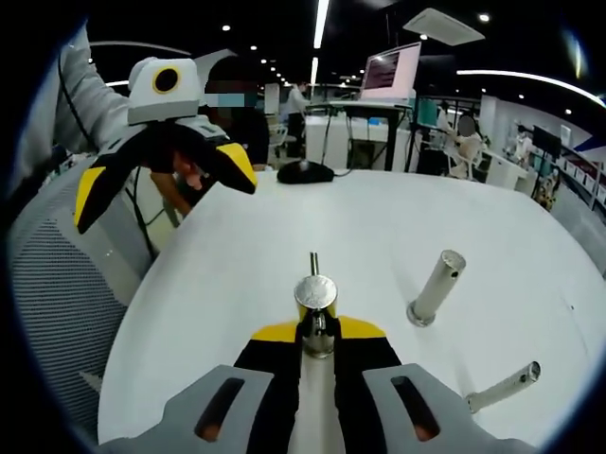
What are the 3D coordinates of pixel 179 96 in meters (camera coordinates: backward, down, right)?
(-0.122, -0.124, -0.121)

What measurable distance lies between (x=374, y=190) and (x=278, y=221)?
7.57 inches

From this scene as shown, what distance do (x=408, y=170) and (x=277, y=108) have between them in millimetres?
3937

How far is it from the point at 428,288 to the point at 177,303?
20.6 cm

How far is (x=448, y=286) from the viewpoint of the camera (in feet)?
0.348

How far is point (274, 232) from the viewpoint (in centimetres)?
23.8

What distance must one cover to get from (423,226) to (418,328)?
0.544 ft

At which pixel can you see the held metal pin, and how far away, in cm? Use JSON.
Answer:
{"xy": [314, 296], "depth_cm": 8.8}

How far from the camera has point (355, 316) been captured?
14.4cm

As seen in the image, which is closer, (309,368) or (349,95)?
(309,368)

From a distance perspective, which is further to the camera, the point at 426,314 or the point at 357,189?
the point at 357,189

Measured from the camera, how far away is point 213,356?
0.110 m

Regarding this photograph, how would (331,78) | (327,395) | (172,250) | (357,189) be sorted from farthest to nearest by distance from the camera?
(331,78)
(357,189)
(172,250)
(327,395)

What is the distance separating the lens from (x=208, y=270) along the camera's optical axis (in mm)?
181

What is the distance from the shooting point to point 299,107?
271.8 centimetres

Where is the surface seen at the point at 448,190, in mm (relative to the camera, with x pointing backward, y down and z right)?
(-381, -95, 316)

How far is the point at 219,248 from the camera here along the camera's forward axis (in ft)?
0.688

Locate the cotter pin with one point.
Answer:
(312, 262)

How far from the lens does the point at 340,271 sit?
185mm
